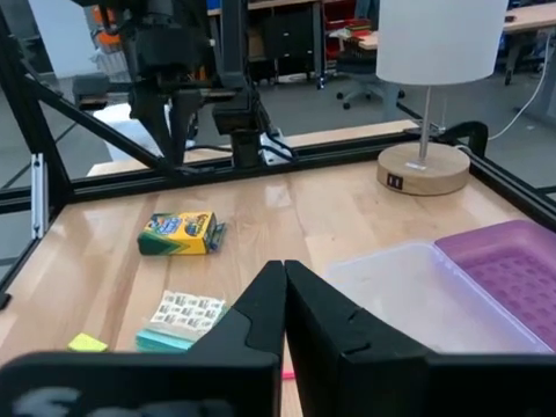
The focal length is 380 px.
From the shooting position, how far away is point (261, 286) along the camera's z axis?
8.6 cm

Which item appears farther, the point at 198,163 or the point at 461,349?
the point at 198,163

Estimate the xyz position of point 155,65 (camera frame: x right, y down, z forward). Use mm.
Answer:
(-117, -137, 351)

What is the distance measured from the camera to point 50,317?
0.43 meters

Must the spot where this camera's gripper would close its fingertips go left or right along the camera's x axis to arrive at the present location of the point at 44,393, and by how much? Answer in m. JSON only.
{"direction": "left", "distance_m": 0.024}

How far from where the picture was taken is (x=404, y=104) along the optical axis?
3.37m

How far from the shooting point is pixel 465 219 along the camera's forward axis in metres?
0.54

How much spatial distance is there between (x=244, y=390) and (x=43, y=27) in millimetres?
5496

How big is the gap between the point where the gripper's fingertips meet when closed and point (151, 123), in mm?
322

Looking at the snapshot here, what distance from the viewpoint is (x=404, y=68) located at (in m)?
0.53

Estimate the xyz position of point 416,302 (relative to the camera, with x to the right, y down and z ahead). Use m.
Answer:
(0.145, 0.100, 0.409)

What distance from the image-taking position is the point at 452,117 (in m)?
3.11

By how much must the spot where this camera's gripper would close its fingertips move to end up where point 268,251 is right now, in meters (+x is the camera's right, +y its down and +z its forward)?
(-0.015, 0.039, 0.399)

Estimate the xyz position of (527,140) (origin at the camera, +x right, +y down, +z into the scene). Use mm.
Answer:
(1666, -455, 2662)

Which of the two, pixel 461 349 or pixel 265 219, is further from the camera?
pixel 265 219

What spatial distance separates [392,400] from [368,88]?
397.4 cm

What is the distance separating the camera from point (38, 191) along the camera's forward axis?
23.92 inches

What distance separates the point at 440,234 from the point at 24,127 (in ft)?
2.18

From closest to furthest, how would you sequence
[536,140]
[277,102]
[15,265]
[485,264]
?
[485,264] → [15,265] → [536,140] → [277,102]

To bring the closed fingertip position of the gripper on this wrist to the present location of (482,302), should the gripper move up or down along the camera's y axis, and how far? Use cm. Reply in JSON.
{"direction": "down", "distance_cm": 6.9}

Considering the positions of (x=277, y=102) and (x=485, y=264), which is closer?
(x=485, y=264)

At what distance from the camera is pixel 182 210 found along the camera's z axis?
624 mm

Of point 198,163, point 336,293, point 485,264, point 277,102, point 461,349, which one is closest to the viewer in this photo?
point 336,293

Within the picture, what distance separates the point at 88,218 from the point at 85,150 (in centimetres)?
268.5

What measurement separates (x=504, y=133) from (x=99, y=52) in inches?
113.68

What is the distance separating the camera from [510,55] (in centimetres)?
357.8

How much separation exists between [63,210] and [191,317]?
16.41 inches
